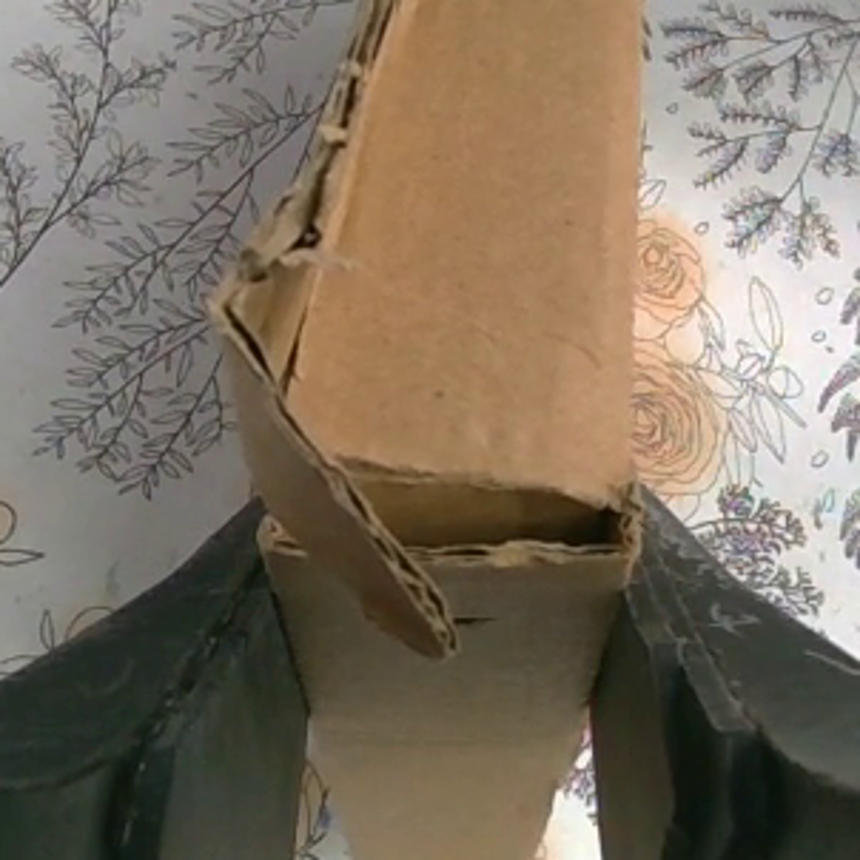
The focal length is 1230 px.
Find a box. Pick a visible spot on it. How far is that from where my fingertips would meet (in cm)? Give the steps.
Where the fingertips would meet: at (466, 509), depth ≈ 14.9 cm
Box: at (422, 297), depth ≈ 10.5 cm
Ahead = object depth - fingertip depth = 10.5 - 14.9 = -4.4 cm
Right of the fingertips ≈ -0.3 cm
Down from the fingertips ≈ -2.4 cm
Straight-line distance = √(ahead² + right² + down²) = √((-4.4)² + (-0.3)² + (-2.4)²) = 5.0 cm
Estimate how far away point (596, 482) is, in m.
0.098
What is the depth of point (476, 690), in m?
0.126
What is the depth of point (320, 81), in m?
0.295
